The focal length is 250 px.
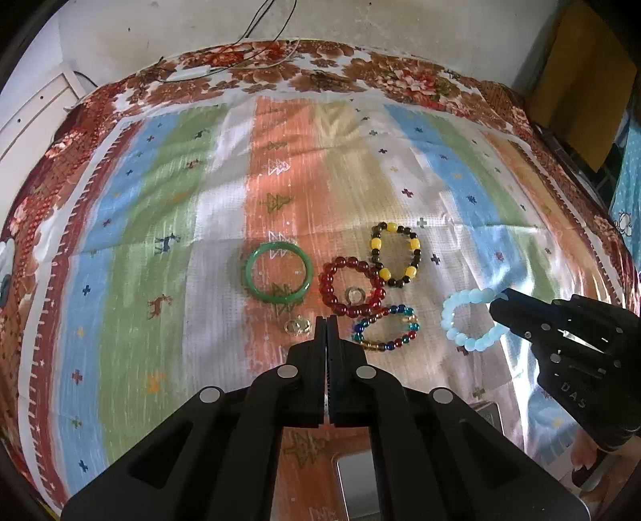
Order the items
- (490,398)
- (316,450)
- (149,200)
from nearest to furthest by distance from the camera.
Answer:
(316,450) < (490,398) < (149,200)

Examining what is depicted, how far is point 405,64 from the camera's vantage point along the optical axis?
0.638m

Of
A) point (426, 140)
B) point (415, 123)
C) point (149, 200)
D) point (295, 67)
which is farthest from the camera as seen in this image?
point (295, 67)

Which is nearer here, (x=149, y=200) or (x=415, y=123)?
(x=149, y=200)

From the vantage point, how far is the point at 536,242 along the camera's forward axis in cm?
35.6

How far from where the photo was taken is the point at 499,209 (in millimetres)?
377

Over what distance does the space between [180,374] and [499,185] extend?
0.640 metres

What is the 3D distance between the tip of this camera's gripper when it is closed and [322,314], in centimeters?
11.4

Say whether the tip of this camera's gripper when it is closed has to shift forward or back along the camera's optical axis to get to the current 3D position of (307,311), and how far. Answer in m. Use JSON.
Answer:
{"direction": "forward", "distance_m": 0.113}

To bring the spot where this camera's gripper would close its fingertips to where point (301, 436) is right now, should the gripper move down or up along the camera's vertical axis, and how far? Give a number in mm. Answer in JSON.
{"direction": "down", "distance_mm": 117}

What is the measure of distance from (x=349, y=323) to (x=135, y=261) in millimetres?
266

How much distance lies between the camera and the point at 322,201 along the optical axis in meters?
0.317

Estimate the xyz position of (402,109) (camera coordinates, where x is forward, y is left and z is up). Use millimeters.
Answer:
(521, -199, 401)

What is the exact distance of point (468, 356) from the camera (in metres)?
0.232

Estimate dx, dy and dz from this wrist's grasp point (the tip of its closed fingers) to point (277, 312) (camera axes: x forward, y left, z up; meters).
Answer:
(0.107, 0.047, -0.012)

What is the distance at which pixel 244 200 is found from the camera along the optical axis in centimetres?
30.3

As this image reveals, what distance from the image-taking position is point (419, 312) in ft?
0.838

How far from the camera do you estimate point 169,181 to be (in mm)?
307

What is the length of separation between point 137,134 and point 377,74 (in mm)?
706

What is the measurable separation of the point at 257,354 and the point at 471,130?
76.4 cm

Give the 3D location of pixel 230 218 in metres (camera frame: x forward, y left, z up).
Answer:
(0.287, 0.118, 0.057)

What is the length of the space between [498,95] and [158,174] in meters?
1.214

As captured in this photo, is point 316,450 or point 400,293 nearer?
point 316,450

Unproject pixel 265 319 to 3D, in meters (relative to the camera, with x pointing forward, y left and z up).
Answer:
(0.232, 0.058, -0.053)

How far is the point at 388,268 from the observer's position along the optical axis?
279 millimetres

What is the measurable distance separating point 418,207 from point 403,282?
12.7 centimetres

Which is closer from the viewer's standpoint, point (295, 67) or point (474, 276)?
point (474, 276)
